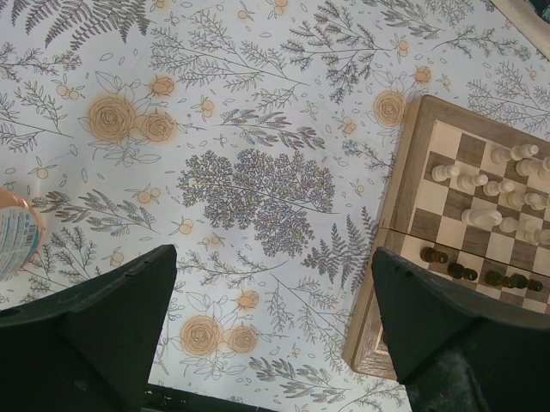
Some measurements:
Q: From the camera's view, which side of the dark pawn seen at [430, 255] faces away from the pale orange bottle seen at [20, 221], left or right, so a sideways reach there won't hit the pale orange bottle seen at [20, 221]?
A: Right
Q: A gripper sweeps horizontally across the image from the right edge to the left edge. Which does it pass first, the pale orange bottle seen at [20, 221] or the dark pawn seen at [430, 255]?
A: The dark pawn
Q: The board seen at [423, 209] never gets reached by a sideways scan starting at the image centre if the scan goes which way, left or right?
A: Left
